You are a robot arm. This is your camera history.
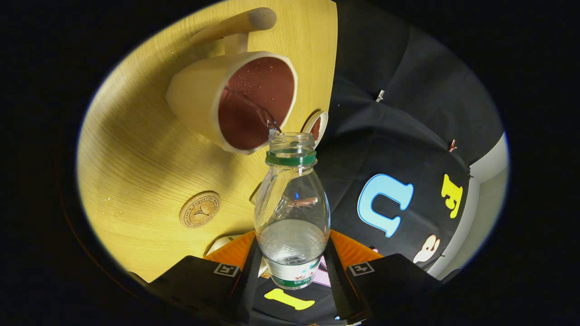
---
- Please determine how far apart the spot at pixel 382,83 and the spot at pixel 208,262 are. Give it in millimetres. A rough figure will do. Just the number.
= 1066
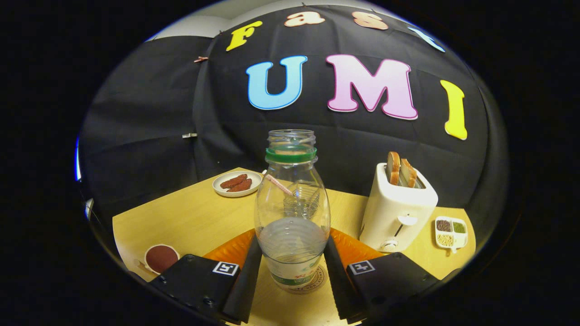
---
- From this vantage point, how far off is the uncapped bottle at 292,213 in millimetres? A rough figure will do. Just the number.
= 91
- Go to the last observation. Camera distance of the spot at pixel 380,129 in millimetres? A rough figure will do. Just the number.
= 435
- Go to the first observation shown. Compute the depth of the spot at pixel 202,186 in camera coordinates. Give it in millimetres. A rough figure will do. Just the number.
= 233
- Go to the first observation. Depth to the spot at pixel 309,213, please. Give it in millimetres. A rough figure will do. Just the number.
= 94
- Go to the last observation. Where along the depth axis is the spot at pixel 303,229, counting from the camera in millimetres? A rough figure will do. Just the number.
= 92
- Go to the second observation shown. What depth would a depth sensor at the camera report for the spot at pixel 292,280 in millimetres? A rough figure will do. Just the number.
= 107
